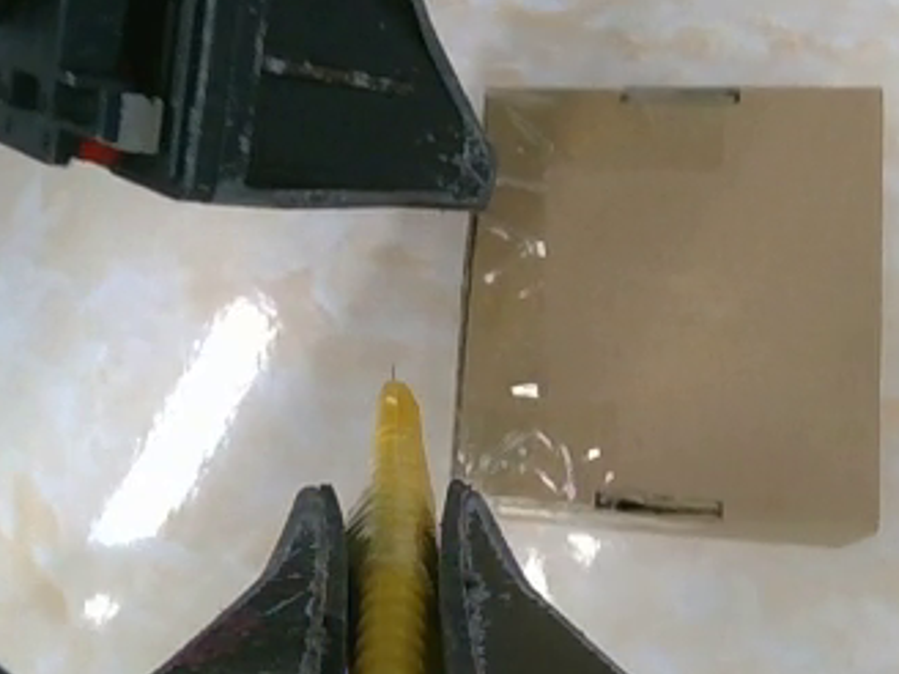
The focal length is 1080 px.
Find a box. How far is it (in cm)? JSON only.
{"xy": [670, 346], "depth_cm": 26.4}
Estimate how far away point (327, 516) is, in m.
0.131
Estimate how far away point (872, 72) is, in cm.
33.0
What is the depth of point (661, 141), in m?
0.275
